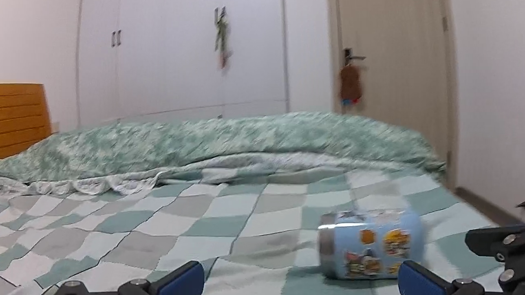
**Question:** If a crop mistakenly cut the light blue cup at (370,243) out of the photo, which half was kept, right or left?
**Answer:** left

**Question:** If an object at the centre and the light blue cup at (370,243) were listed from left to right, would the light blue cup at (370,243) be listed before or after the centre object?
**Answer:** after

